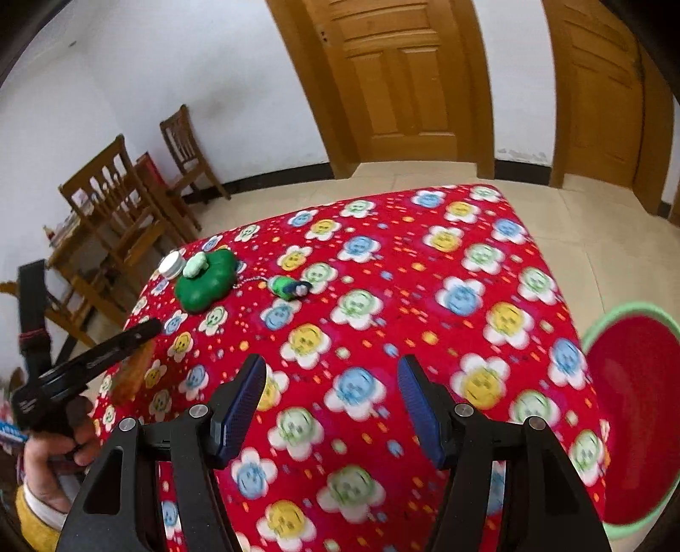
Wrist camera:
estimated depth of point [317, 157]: 59.2 in.
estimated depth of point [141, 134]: 63.2 in.
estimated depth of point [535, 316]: 6.1 in.
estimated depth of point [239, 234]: 14.2 in.
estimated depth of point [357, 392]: 6.7 in.
